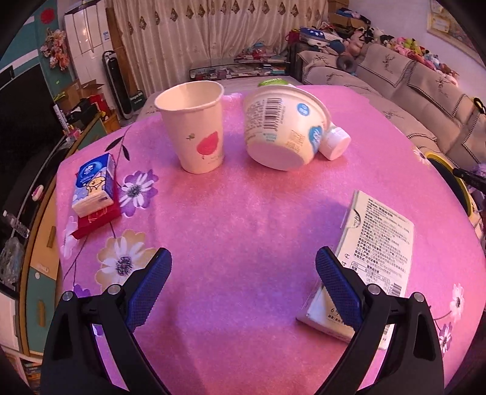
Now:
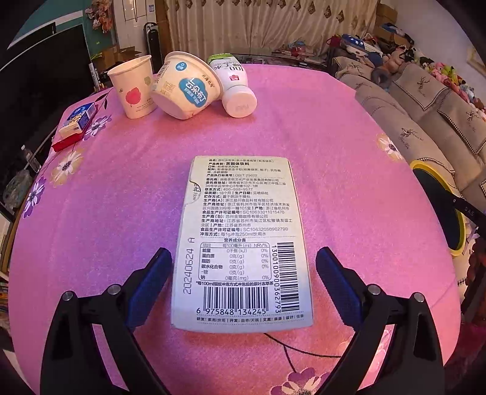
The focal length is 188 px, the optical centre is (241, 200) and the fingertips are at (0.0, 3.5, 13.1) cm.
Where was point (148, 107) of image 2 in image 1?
[221, 155]
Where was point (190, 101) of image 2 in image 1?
[313, 154]
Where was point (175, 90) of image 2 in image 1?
[305, 142]
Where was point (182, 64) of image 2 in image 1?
[303, 106]
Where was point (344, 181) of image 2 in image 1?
[425, 205]
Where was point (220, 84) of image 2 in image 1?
[327, 128]
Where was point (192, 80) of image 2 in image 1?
[317, 129]
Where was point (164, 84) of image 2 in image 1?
[289, 134]
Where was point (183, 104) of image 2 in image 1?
[308, 156]
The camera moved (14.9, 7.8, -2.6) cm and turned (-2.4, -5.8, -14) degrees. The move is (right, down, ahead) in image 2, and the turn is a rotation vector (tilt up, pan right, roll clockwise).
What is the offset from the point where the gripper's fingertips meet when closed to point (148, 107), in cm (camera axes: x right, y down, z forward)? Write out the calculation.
Same point in image 1: (221, 155)
Lens distortion: too large to triangulate
Estimated depth ≈ 22.5 cm
Right of the camera ≈ -13.6 cm
Down from the camera ≈ -13.7 cm
From the fingertips = (right, down, depth) − fingertips = (-13.6, -13.7, 22.5) − (0.0, 3.5, 13.1) = (-13.6, -17.2, 9.4) cm
Between the fingers? no
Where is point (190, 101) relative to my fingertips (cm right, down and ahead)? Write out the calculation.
Same point in image 1: (313, 154)
Lens distortion: too large to triangulate
Estimated depth ≈ 18.0 cm
Right of the camera ≈ -5.6 cm
Down from the camera ≈ -10.8 cm
From the fingertips = (right, down, depth) − fingertips = (-5.6, -10.8, 18.0) − (0.0, 3.5, 13.1) = (-5.6, -14.3, 4.9) cm
Between the fingers? no
